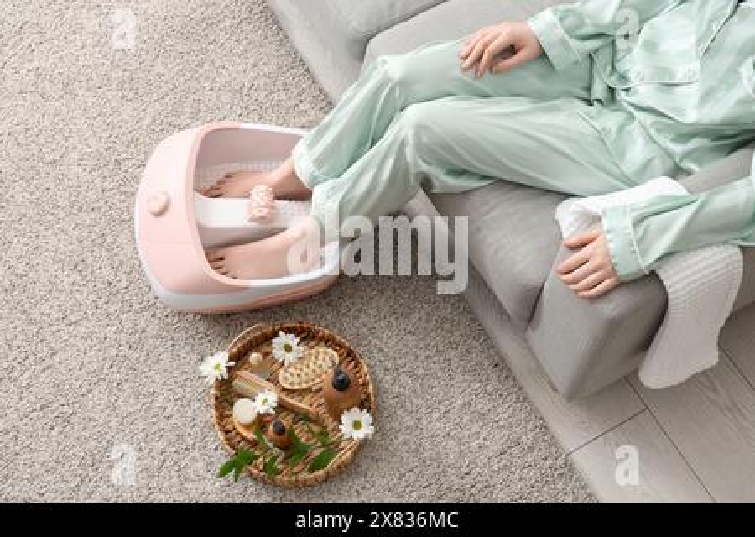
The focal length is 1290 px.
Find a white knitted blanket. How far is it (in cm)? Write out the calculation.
Position in the image: (683, 286)
Opposite edges: (618, 192), (715, 363)
Size in the image = sqrt((715 - 618)^2 + (363 - 192)^2) = 197 px
Actual size: about 41.2 cm
Depth = focal length * actual size / size in the image = 1290 * 41.2 / 197 = 269.8 cm
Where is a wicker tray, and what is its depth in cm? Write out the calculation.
Position in the image: (307, 396)
Opposite edges: (275, 324), (306, 485)
Size in the image = sqrt((306 - 275)^2 + (485 - 324)^2) = 164 px
Actual size: about 39.5 cm
Depth = focal length * actual size / size in the image = 1290 * 39.5 / 164 = 310.7 cm
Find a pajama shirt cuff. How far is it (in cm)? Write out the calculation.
Position in the image: (623, 242)
Opposite edges: (613, 207), (633, 279)
Size in the image = sqrt((633 - 613)^2 + (279 - 207)^2) = 75 px
Actual size: about 15.2 cm
Depth = focal length * actual size / size in the image = 1290 * 15.2 / 75 = 261.4 cm
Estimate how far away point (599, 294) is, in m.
2.61
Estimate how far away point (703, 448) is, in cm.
309.8
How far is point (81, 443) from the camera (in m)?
3.09
